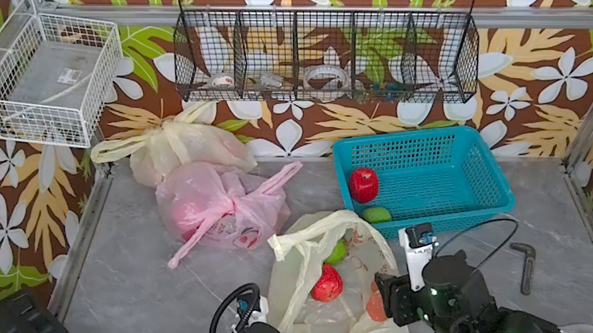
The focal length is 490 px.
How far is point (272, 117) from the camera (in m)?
1.175
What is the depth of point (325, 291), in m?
0.946
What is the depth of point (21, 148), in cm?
92.0
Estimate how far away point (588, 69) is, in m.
1.063
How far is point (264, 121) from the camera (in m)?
1.178
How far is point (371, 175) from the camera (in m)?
1.112
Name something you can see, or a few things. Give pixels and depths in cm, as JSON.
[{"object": "pale yellow bag at back", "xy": [187, 137], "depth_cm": 107.0}, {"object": "grey allen key", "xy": [525, 283], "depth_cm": 100.6}, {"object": "black wire basket", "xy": [241, 45], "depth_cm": 97.9}]
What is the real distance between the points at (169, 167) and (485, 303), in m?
0.736
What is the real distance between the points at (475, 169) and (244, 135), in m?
0.559
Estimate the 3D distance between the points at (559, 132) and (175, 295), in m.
0.982
